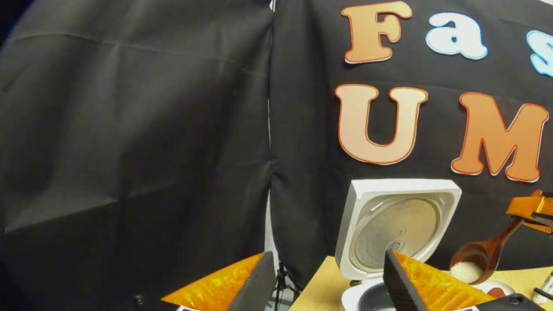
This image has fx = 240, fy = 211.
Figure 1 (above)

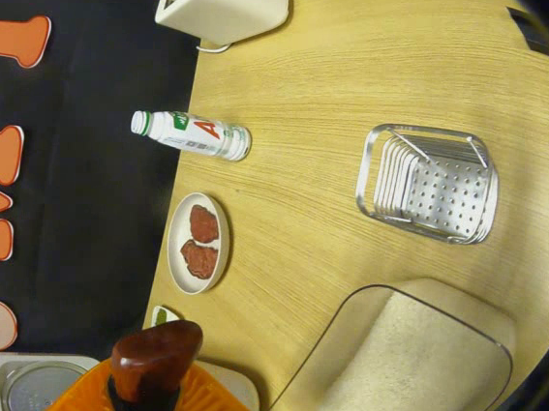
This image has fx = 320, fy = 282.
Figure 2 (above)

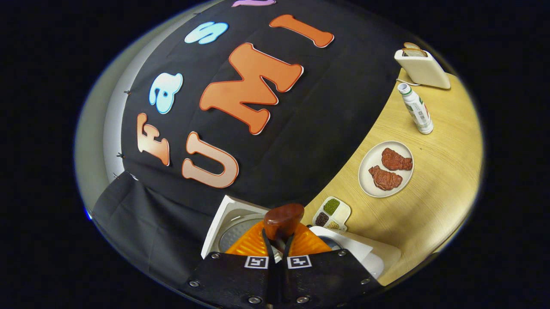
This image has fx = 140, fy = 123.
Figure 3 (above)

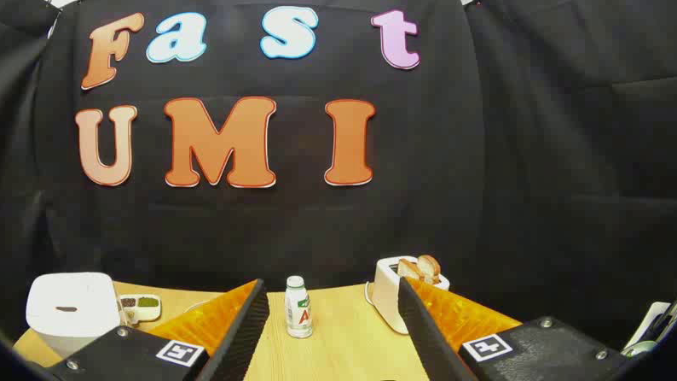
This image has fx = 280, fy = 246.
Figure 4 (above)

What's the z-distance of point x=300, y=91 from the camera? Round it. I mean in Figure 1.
94 cm.

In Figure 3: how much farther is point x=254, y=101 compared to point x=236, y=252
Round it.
41 cm.

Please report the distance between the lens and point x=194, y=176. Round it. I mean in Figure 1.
68 cm.

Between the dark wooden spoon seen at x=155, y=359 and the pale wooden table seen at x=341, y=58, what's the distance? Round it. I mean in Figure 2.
39 cm.

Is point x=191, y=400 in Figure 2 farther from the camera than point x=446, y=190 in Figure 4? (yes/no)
No.

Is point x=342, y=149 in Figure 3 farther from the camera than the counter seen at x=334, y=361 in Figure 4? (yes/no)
Yes.

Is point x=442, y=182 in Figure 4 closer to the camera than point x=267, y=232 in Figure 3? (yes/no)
No.

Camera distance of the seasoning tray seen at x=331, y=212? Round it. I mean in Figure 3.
47 cm.

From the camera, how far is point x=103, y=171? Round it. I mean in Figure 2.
64 cm.

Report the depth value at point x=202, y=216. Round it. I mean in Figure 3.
84 cm.

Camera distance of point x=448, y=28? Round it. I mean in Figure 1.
58 cm.

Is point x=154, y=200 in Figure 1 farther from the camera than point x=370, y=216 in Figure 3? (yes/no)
Yes.

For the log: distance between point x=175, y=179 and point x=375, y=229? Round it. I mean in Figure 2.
54 cm.

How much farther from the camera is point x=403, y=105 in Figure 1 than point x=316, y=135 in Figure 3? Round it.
16 cm.

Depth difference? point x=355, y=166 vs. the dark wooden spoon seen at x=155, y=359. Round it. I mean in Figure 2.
26 cm.

